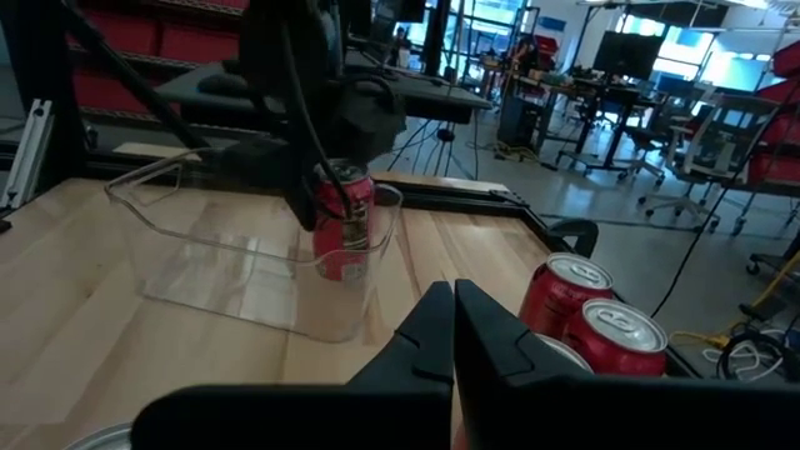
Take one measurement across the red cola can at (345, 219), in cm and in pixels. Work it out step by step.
True span ≈ 5.0 cm
Opposite edges: (317, 218), (370, 221)
Span in pixels = √((370 − 317)² + (221 − 218)²) = 53 px
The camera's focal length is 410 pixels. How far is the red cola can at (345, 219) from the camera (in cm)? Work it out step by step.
Depth = focal length × true span / span in pixels = 410 × 5.0 / 53 = 38.7 cm
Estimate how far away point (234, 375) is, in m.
0.329
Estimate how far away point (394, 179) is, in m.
0.792
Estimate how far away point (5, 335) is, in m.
0.325
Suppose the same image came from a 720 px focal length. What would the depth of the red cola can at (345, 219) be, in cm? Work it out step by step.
Depth = focal length × true span / span in pixels = 720 × 5.0 / 53 = 67.9 cm
